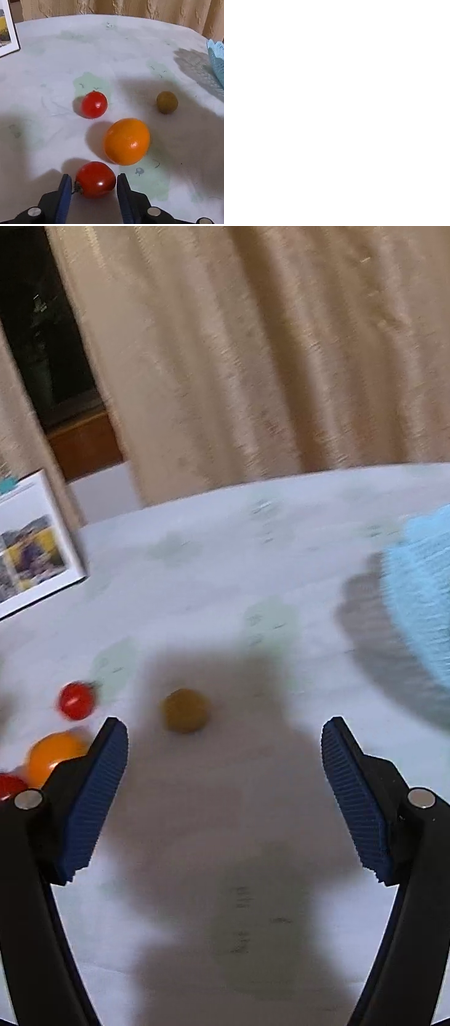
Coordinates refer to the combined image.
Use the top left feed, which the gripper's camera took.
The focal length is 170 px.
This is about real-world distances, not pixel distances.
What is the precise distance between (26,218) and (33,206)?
0.167ft

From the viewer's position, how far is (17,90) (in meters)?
0.194

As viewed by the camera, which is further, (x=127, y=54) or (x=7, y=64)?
(x=127, y=54)

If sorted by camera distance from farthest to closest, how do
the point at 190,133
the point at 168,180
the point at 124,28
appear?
the point at 124,28 > the point at 190,133 > the point at 168,180

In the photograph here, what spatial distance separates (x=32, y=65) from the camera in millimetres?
238

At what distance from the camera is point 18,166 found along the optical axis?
0.125 metres

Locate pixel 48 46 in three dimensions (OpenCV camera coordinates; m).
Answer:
(-0.112, -0.123, 0.288)

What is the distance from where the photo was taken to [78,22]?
1.210ft

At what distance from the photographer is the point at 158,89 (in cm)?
23.0

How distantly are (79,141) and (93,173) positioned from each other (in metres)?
0.049

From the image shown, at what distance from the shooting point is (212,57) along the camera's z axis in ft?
0.834

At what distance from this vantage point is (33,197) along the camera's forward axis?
109mm

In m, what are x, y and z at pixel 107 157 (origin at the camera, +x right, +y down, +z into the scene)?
(-0.003, 0.035, 0.134)

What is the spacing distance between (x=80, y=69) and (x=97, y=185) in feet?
0.581

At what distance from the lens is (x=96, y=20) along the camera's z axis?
1.277ft

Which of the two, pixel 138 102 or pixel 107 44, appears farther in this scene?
pixel 107 44

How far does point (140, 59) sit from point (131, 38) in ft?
0.337

